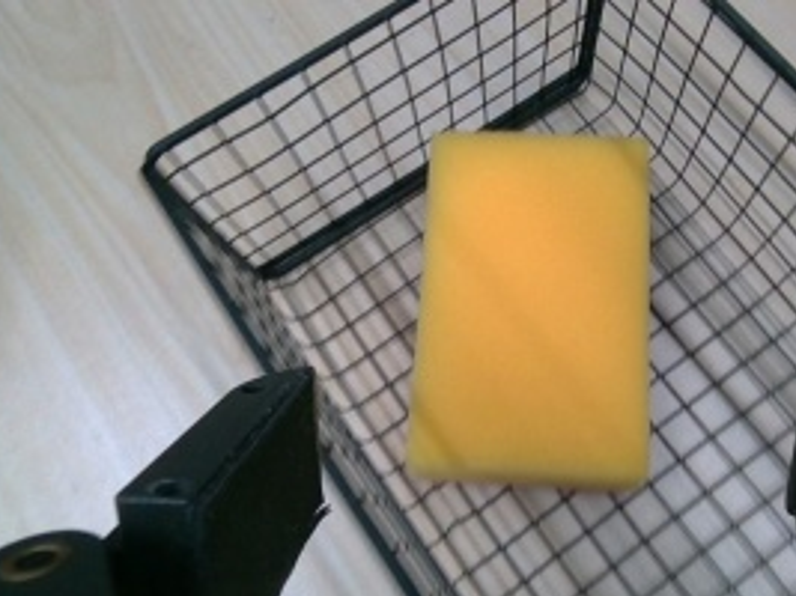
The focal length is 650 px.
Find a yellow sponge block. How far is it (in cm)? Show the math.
Location: (529, 412)
Edges: (526, 482), (542, 134)
Apparent size = sqrt((542 - 526)**2 + (482 - 134)**2) = 348 px
Actual size ~ 10.6 cm
Depth = focal length * actual size / apparent size = 650 * 10.6 / 348 = 19.8 cm
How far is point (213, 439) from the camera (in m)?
0.074
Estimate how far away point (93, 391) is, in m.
0.223
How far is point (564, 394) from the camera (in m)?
0.183
